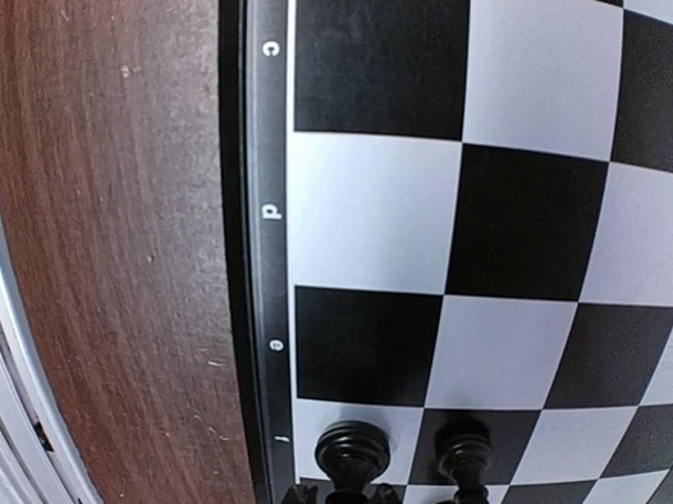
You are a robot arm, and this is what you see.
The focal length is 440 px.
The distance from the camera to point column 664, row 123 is 70 mm.
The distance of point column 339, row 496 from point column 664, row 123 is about 111 mm.
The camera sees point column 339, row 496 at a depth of 92 mm.
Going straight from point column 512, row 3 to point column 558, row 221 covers 44 mm.
